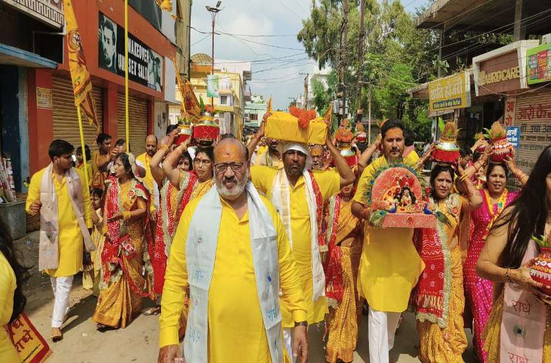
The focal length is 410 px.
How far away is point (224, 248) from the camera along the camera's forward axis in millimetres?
2246

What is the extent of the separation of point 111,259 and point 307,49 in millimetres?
33739

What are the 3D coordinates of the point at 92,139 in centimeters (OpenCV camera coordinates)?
(-502, -115, 1127)

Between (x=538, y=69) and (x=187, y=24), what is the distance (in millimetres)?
18784

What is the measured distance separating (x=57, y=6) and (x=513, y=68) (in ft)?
41.9

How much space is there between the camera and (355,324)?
4.15 metres

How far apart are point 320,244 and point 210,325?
5.41ft

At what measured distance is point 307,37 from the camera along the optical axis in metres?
35.4

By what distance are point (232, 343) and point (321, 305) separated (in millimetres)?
1525

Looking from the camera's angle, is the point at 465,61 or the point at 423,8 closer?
the point at 465,61

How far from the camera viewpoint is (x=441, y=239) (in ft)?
12.8

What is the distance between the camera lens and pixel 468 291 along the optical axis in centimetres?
421

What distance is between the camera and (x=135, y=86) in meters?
12.8

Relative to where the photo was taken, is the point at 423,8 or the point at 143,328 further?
the point at 423,8

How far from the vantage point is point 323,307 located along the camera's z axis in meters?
3.62

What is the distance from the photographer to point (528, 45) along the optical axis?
12.3m

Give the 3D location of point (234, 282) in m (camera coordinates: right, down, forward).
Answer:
(-0.22, 0.55, 2.21)

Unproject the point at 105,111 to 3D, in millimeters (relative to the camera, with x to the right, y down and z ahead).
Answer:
(-4948, -2031, 11977)

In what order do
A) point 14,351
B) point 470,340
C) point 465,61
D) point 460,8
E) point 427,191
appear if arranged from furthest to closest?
point 465,61 → point 460,8 → point 470,340 → point 427,191 → point 14,351

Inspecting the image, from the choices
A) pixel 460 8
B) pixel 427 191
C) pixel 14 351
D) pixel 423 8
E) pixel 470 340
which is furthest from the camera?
pixel 423 8

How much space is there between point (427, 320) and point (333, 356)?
0.96 meters

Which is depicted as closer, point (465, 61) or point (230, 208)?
point (230, 208)

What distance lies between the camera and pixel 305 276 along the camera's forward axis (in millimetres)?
3369
